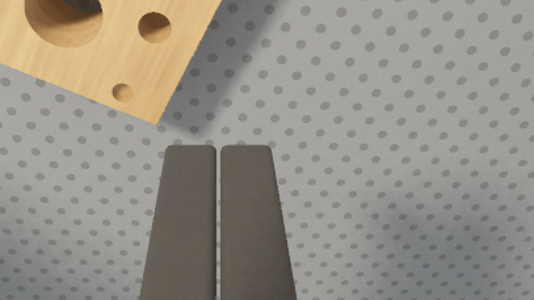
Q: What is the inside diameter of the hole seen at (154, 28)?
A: about 15 millimeters
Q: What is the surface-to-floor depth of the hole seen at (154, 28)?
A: about 19 millimeters
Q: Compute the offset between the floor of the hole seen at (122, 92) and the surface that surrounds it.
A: about 6 millimeters
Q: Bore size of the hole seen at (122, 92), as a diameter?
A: about 10 millimeters
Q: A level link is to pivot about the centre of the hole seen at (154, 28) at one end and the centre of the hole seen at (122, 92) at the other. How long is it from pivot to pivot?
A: about 38 millimeters
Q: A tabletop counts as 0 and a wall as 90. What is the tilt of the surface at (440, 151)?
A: about 0 deg
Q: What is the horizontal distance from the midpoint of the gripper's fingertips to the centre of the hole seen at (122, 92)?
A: about 76 millimeters
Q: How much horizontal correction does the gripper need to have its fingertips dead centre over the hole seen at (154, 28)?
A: about 39 millimeters
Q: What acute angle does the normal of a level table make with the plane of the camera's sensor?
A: about 54 deg
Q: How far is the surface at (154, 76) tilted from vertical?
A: about 90 deg
